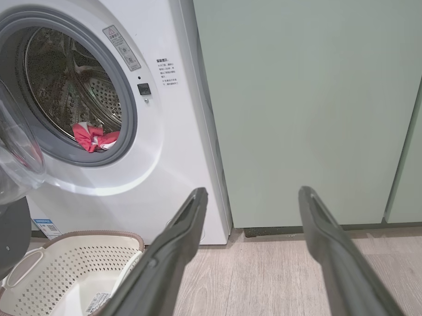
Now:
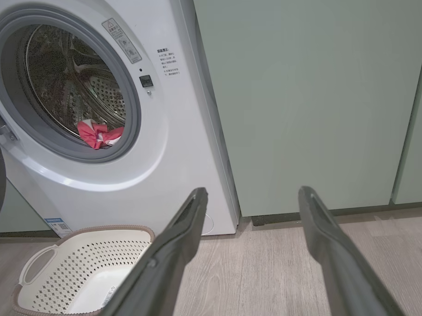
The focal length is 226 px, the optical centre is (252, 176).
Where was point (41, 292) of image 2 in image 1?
[24, 296]
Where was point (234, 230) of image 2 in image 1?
[225, 241]
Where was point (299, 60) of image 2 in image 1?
[297, 78]
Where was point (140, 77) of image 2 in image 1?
[138, 85]
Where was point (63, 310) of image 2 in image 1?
[45, 314]
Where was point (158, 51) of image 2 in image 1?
[157, 61]
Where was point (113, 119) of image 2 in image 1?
[110, 121]
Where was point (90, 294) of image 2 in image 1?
[75, 299]
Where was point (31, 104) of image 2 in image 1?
[27, 104]
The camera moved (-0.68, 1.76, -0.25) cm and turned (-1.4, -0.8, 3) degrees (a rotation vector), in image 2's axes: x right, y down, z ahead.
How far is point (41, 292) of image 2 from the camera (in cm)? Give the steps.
Same point in image 1: (24, 296)
Lens distortion: too large to triangulate
Estimated depth ≈ 54.1 cm
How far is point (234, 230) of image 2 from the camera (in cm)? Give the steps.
Same point in image 1: (225, 241)
Lens distortion: small
With the camera's turn undone = (225, 241) rotated by (1.4, 0.8, -3) degrees = (232, 236)
Parallax in y = 236 - 230 = 6 px, too small to triangulate
Estimated depth ≈ 70.4 cm
